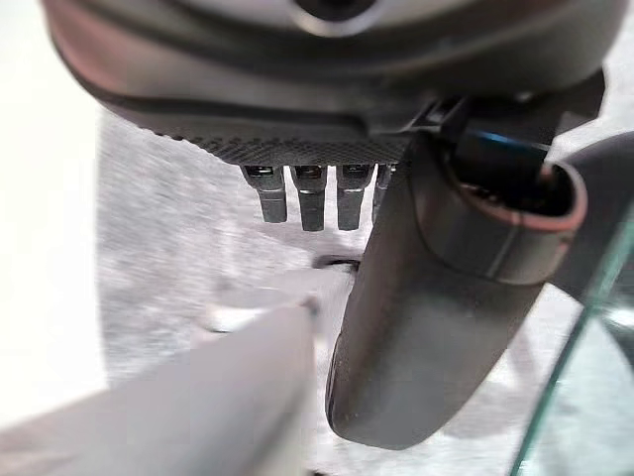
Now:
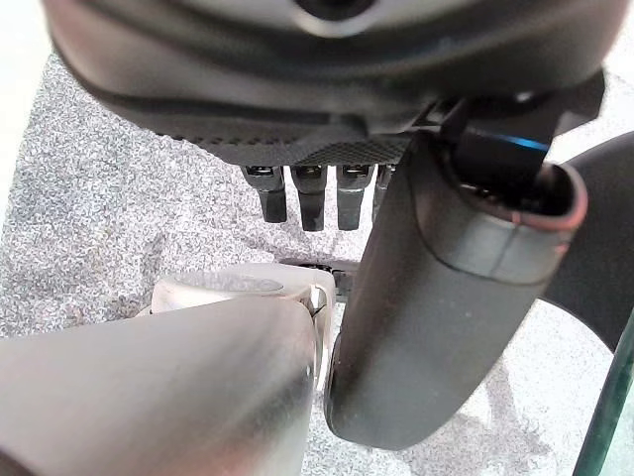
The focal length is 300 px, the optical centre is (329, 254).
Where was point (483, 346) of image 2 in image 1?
on the gripper
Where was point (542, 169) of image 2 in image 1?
on the gripper
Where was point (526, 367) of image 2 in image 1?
[549, 336]
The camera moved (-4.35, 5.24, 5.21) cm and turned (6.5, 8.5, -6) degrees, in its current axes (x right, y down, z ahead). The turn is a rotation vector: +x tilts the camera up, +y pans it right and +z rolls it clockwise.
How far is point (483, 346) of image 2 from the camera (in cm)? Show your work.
Match in image 1: it moves with the camera, so can't triangulate
Depth ≈ 6.9 cm
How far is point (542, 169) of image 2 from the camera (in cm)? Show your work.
Match in image 1: it moves with the camera, so can't triangulate
Depth ≈ 5.7 cm
